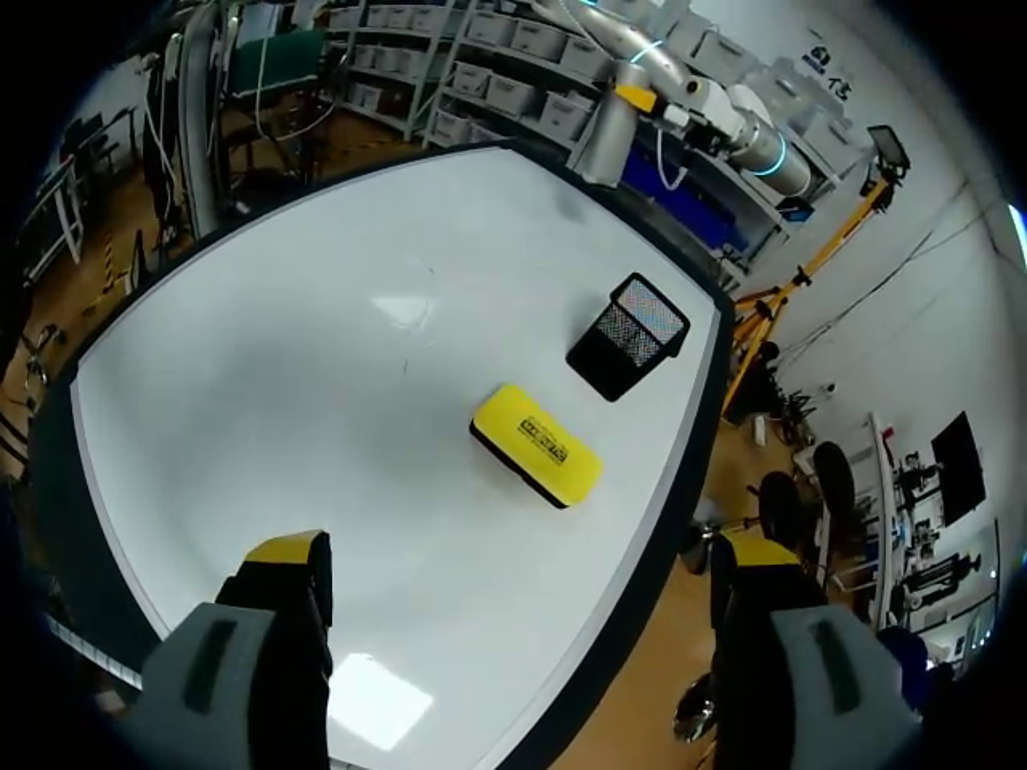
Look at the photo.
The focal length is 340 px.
Prompt: How wide is the yellow eraser where the fingers would close on it, in meters? Leave out the unit.
Response: 0.05

Prompt: I'd like the real length of the yellow eraser, please. Give it in meters. Leave out the unit.
Response: 0.11

Prompt: Tell me the distance from the viewpoint to the yellow eraser. Give it in meters. Leave out the unit.
Response: 0.27

